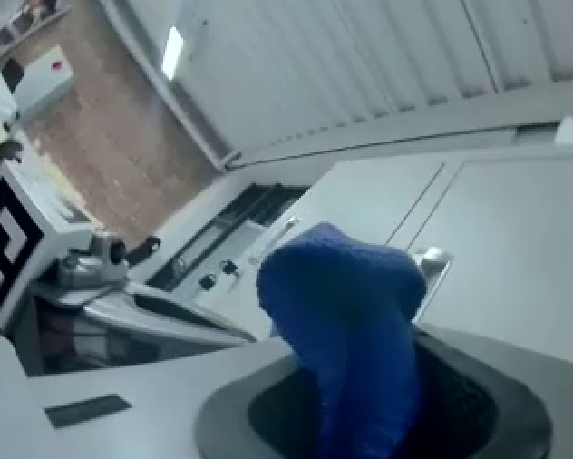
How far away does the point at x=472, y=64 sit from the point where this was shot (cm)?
97.8
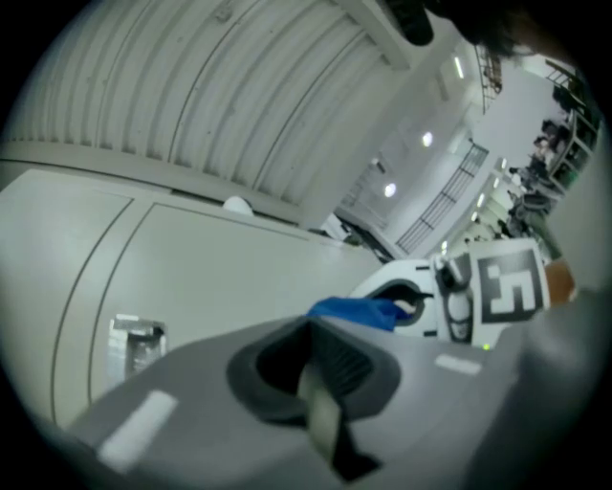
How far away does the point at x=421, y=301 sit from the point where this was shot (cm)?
11.4
